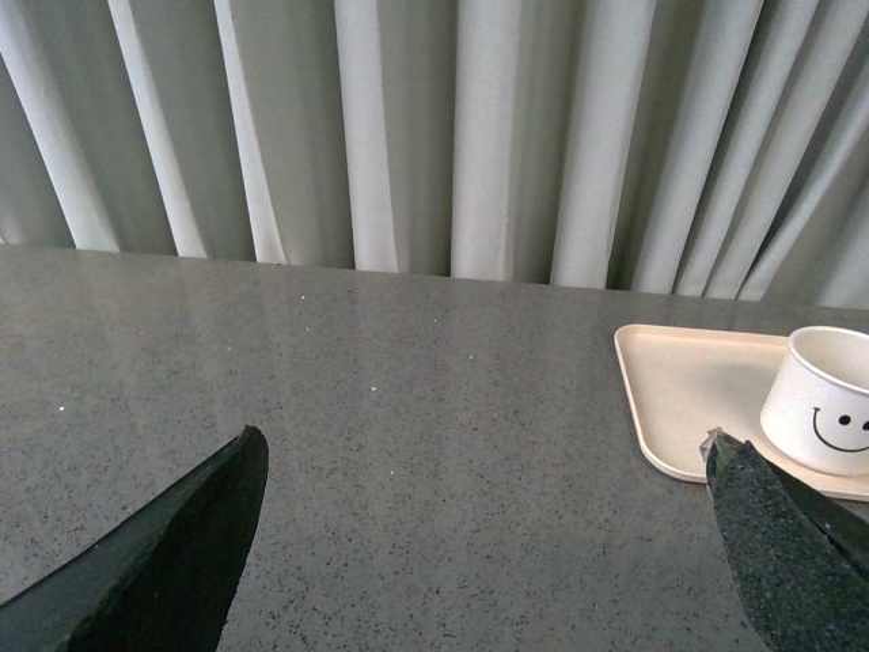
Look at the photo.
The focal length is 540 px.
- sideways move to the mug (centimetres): right 28.2
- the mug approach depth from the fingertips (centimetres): 24.4
